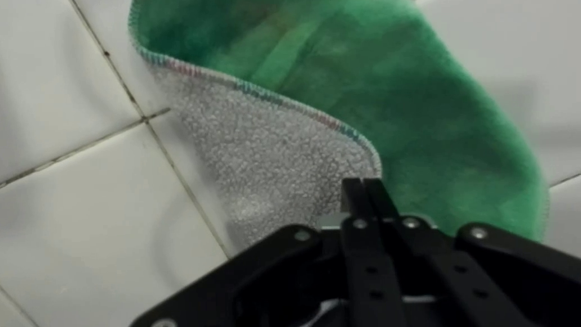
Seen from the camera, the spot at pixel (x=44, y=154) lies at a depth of 18.5 cm.
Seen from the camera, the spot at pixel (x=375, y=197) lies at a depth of 14.7 cm.
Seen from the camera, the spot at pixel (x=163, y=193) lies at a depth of 19.6 cm.
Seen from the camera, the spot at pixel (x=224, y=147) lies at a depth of 17.0 cm.
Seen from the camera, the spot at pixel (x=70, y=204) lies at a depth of 19.6 cm.
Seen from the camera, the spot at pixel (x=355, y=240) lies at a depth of 11.8 cm.
